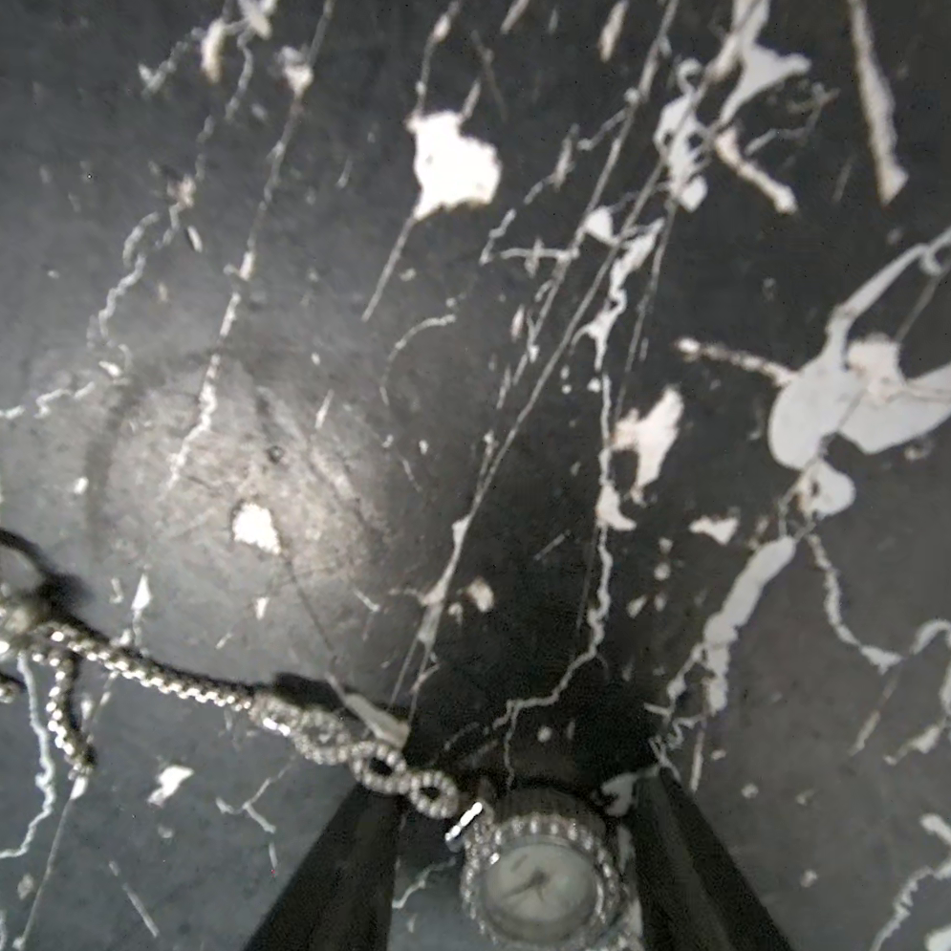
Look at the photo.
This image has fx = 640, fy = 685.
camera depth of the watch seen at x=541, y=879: 9 cm
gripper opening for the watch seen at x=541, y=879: 2 cm
